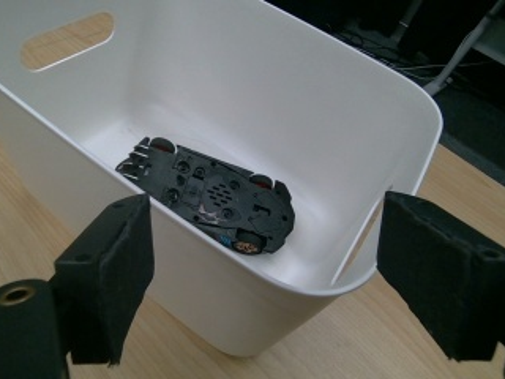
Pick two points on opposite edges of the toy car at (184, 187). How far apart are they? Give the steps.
Real size ≈ 15.6 cm
Endpoints: (121, 162), (291, 230)
Size in the image = sqrt((291 - 121)^2 + (230 - 162)^2) = 183 px
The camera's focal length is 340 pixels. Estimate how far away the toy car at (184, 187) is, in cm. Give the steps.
Distance from the camera = focal length * real size / size in the image = 340 * 15.6 / 183 = 29.0 cm
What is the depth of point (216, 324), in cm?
19.5
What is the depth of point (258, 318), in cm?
15.8
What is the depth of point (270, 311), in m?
0.147
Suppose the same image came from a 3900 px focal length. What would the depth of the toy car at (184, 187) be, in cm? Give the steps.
Distance from the camera = focal length * real size / size in the image = 3900 * 15.6 / 183 = 332.5 cm
